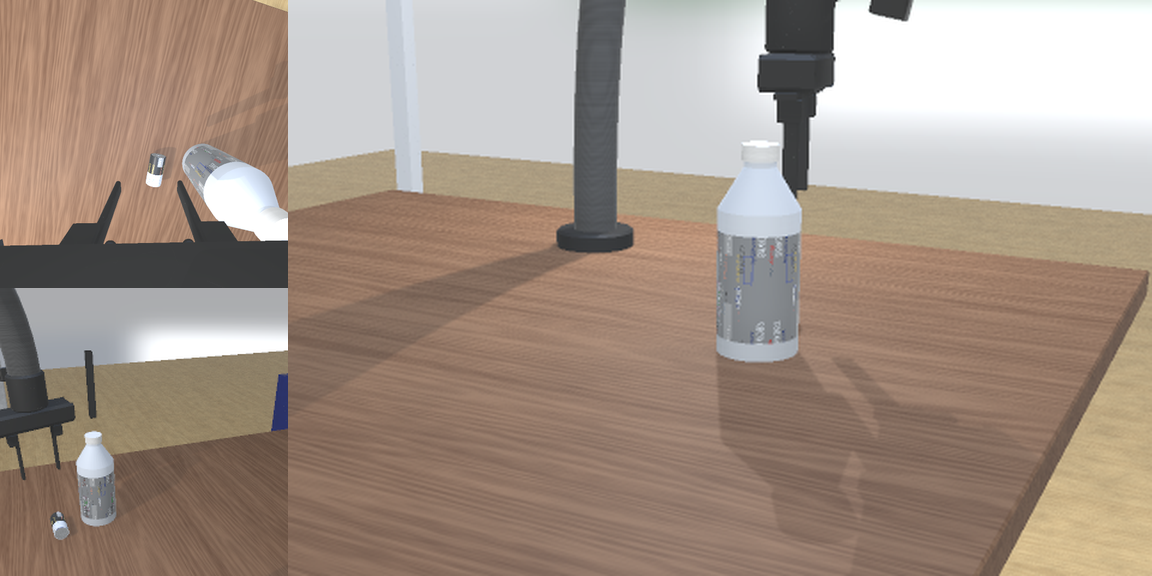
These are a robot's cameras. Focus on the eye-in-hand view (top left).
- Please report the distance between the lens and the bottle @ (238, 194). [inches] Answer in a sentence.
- The bottle @ (238, 194) has a depth from the camera of 5in.
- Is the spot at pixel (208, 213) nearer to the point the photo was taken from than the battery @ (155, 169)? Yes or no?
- no
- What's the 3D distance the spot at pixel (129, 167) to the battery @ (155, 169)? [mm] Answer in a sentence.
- The segment joining the spot at pixel (129, 167) and the battery @ (155, 169) has a length of 51mm.
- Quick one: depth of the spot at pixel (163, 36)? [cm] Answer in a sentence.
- The camera is separated from the spot at pixel (163, 36) by 24cm.
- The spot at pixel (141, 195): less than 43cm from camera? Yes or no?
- yes
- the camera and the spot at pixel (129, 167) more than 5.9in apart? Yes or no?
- yes
